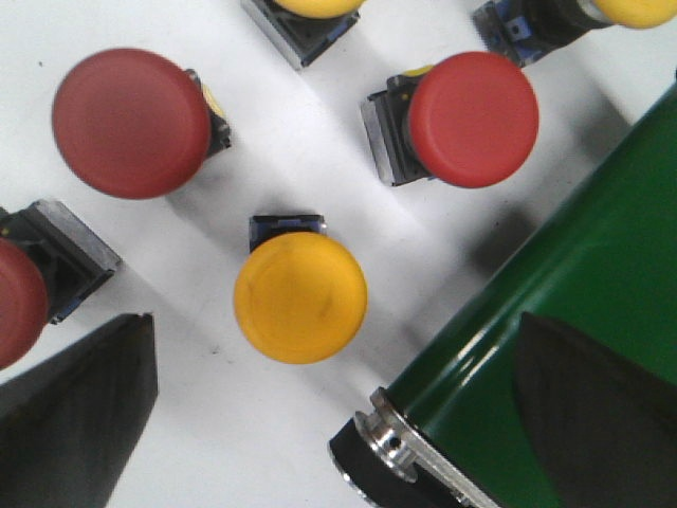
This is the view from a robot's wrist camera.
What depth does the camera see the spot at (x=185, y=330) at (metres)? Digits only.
0.217
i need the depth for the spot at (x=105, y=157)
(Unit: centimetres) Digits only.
13.2
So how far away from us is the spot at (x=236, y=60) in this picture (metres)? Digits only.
0.207
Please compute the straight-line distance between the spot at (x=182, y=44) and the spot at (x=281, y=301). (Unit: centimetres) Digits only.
11.6
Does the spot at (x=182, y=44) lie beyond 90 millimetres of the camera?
Yes.
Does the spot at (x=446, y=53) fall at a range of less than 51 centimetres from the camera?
Yes.
